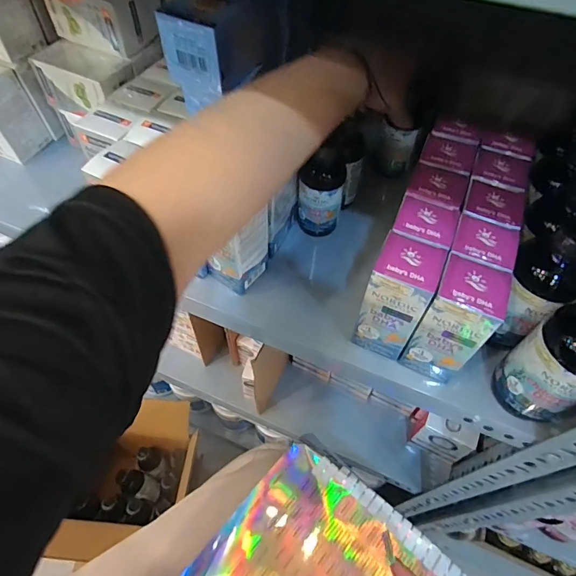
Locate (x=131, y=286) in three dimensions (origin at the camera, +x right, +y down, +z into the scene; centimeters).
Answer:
(-7.9, -0.1, 20.3)

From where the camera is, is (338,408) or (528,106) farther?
(338,408)

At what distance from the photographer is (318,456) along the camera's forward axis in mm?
482

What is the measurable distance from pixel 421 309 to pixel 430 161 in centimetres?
15.3

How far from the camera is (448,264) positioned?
30.1 cm

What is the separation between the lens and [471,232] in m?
0.32

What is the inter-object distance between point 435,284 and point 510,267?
63 mm

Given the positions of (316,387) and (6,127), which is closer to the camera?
(6,127)

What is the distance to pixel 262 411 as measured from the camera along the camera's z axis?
0.66m

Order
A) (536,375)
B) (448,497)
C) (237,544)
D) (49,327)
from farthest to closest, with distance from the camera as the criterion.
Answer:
(448,497)
(237,544)
(536,375)
(49,327)

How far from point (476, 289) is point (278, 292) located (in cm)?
19.3

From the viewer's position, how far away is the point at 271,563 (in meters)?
0.42

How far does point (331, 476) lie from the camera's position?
46.9 cm

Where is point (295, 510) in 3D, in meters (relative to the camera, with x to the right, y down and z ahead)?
(0.009, 0.249, 0.449)

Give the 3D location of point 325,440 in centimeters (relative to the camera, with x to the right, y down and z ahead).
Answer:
(6.2, 25.3, 66.4)

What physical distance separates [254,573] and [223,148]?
1.360ft

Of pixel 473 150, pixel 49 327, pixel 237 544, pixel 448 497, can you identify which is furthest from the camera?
pixel 448 497

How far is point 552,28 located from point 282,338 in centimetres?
48.0

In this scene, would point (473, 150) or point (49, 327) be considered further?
point (473, 150)

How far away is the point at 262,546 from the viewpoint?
0.42 metres

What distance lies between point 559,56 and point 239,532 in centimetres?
66.2

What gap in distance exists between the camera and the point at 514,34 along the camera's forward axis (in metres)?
0.49

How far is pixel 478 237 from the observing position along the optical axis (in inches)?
12.52
